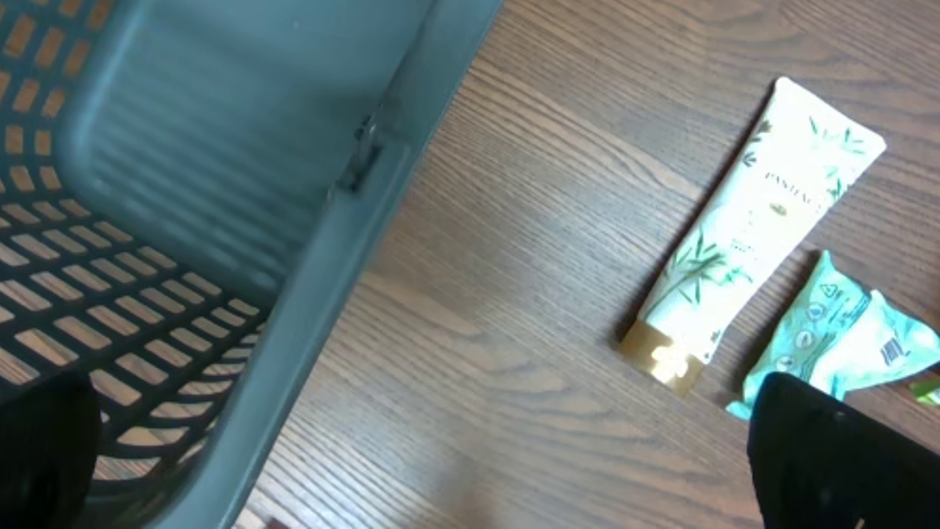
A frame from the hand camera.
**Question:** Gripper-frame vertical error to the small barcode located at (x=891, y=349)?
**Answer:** Down: 17.3 centimetres

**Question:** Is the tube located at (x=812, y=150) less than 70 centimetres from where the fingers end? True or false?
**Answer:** True

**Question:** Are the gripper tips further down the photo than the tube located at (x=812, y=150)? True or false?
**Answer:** True

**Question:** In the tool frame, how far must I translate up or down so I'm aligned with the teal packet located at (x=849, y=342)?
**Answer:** Down: 16.7 centimetres

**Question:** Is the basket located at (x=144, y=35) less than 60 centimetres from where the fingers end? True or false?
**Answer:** True

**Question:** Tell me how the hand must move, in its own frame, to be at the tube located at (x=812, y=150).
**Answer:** Right: 24.9 centimetres, down: 7.5 centimetres, forward: 28.7 centimetres

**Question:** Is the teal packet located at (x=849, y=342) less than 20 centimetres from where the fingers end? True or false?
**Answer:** False

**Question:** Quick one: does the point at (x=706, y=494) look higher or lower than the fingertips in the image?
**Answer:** Lower

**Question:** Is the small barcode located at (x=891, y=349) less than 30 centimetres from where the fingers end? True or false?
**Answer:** False

